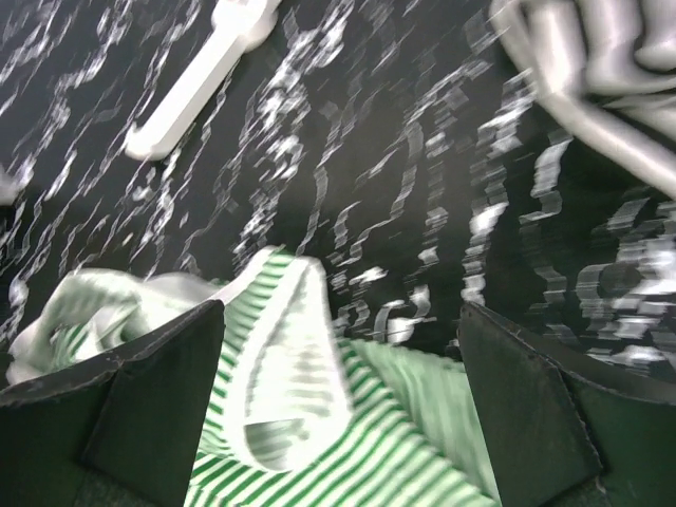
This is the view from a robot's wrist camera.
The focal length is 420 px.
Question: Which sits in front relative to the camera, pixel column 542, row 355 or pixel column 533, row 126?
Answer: Pretty sure it's pixel column 542, row 355.

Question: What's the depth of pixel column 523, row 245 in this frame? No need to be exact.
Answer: It's roughly 30 centimeters from the lens.

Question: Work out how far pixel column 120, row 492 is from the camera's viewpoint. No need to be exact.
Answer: 8 centimeters, roughly.

